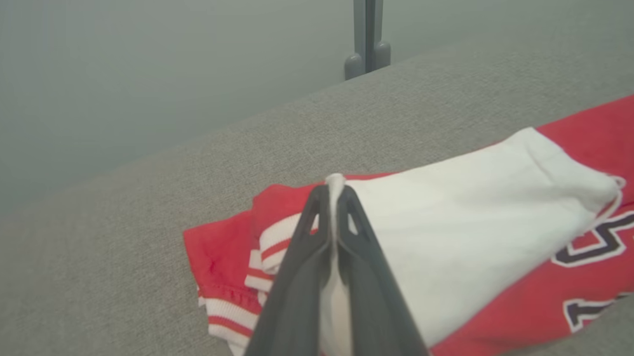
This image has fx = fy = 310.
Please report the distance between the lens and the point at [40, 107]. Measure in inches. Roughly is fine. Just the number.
16

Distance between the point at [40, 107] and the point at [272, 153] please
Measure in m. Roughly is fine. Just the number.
0.37

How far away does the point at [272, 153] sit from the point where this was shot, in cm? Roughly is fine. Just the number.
24

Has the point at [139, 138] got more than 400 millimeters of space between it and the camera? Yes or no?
yes

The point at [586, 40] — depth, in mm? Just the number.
314

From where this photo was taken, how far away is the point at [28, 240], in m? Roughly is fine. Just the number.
0.22

